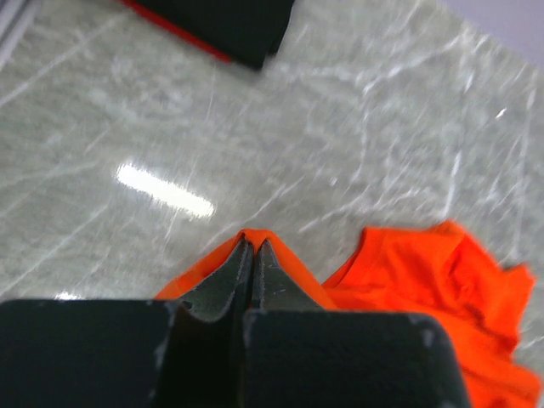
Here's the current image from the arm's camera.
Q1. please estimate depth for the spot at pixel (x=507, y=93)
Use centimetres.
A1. 42.9 cm.

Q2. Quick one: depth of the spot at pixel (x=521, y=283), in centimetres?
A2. 39.2 cm.

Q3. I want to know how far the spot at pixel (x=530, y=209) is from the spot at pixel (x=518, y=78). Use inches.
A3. 6.8 in.

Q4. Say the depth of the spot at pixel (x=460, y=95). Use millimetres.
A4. 411 mm.

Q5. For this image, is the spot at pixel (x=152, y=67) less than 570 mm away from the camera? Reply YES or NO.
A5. YES.

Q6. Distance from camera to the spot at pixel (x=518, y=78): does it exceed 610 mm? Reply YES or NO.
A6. NO.

